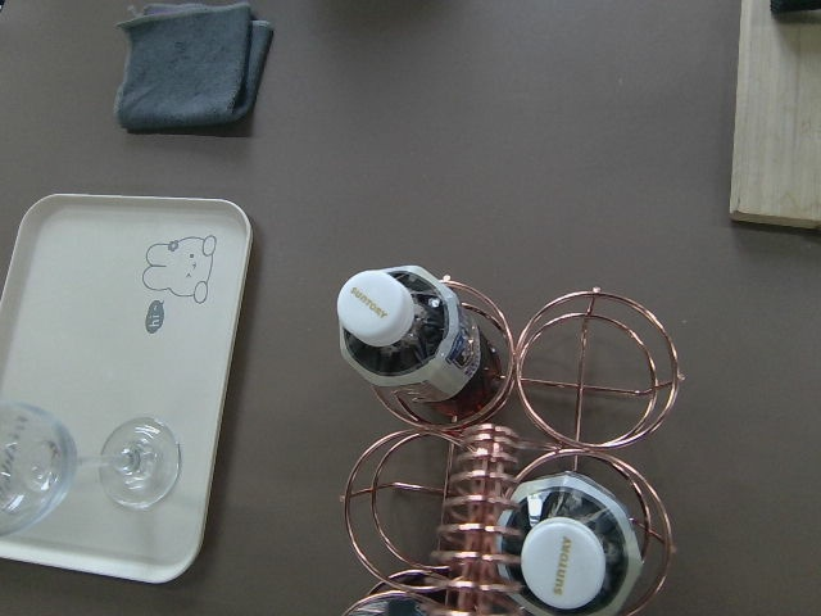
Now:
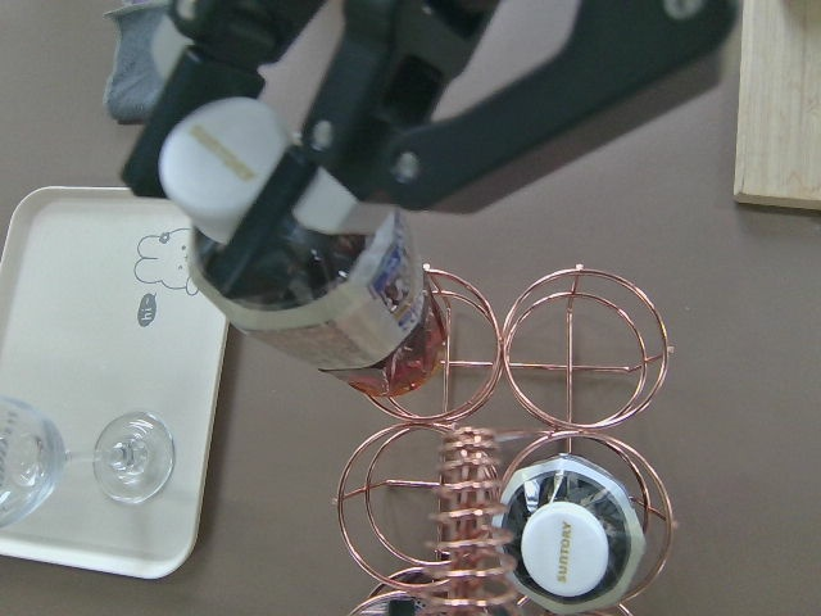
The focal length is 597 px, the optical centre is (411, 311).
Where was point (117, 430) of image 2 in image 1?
[124, 435]
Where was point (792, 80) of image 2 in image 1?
[786, 103]
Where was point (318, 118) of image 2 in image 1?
moved
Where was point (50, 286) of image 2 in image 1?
[58, 292]
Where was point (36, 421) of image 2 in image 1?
[49, 426]
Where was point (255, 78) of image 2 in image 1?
moved
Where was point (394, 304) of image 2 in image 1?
moved
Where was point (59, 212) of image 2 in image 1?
[67, 219]
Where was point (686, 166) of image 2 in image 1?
[684, 184]
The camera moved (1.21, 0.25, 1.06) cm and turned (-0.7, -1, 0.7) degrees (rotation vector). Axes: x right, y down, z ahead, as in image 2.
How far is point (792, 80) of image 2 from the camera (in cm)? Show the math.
Match in image 1: (786, 103)
Lens distortion: small
With the camera's turn undone = (786, 103) rotated by (0.7, 1, -0.7) degrees = (800, 88)
Shift in x = 800 - 792 = 8 px, too small to triangulate
Depth: about 43.0 cm
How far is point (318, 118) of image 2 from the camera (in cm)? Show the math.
Match in image 1: it moved, so can't triangulate
Depth: about 11.3 cm
